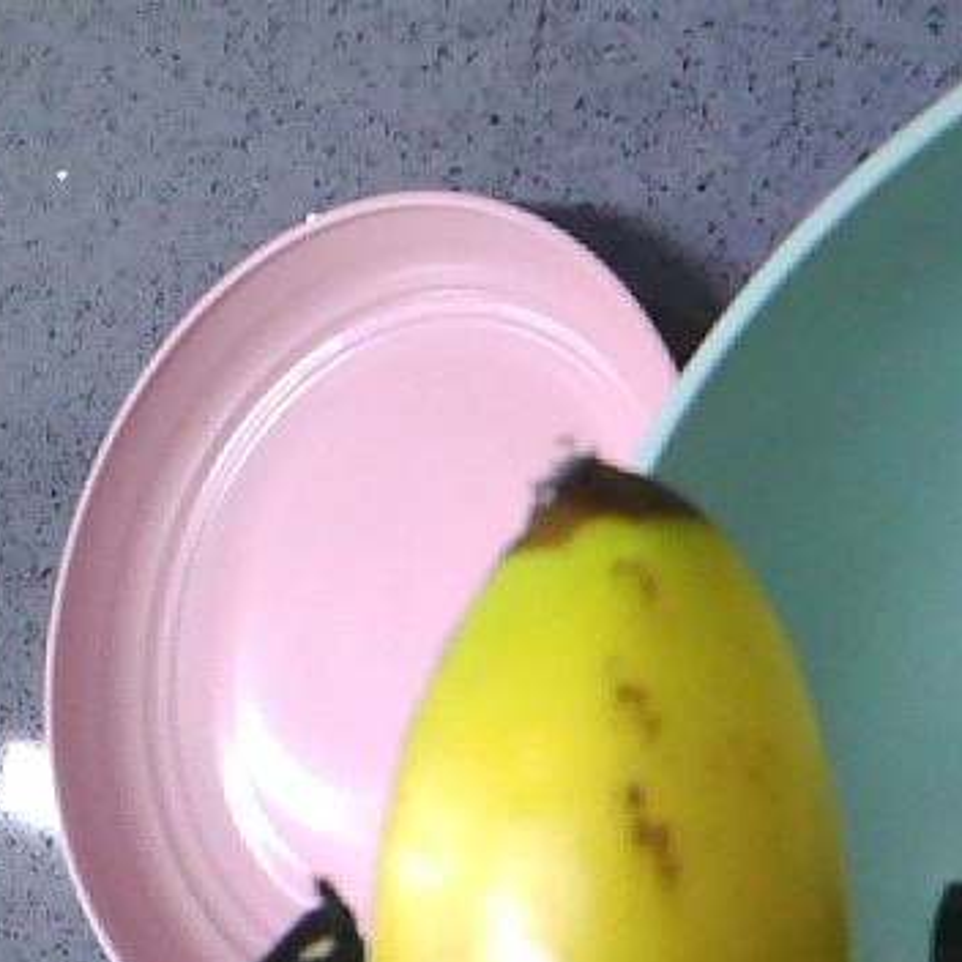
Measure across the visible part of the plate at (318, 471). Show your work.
Actual size ≈ 19.7 cm
Opposite edges: (93, 925), (506, 207)
Size in the image = √((506 − 93)² + (925 − 207)²) = 828 px
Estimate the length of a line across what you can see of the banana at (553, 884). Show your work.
Actual size ≈ 3.6 cm
Opposite edges: (378, 883), (843, 886)
Size in the image = √((843 − 378)² + (886 − 883)²) = 465 px
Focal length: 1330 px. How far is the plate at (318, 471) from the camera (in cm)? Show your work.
Depth = focal length × actual size / size in the image = 1330 × 19.7 / 828 = 31.6 cm
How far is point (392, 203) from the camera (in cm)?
31.4
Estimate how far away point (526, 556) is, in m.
0.106
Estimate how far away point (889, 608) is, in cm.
21.6
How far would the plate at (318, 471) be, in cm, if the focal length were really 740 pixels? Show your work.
Depth = focal length × actual size / size in the image = 740 × 19.7 / 828 = 17.6 cm
